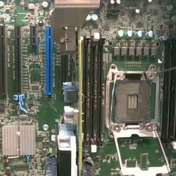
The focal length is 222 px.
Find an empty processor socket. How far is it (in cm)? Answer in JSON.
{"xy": [133, 100], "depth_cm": 30.6}
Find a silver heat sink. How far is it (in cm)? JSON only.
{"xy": [18, 139], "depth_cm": 29.9}
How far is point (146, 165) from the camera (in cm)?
31.7
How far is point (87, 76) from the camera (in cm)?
29.8
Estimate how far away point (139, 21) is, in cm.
29.8
